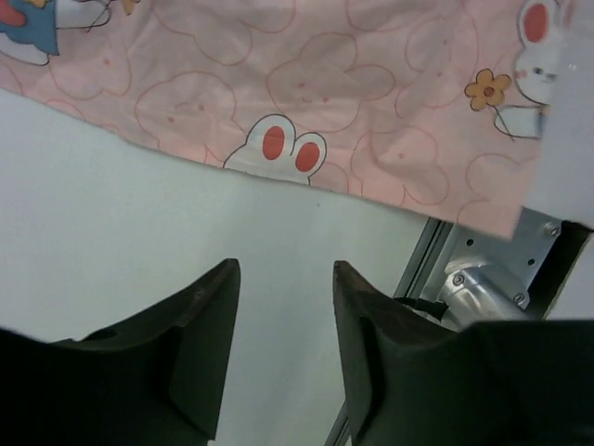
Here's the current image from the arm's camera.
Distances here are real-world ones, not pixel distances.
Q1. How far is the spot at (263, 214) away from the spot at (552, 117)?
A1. roughly 0.228 m

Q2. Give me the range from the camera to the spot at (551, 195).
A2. roughly 0.288 m

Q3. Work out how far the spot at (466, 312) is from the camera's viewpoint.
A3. roughly 0.273 m

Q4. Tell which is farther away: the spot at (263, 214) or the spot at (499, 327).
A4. the spot at (263, 214)

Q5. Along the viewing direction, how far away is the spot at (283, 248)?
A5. roughly 0.292 m

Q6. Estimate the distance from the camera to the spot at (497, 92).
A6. roughly 0.258 m

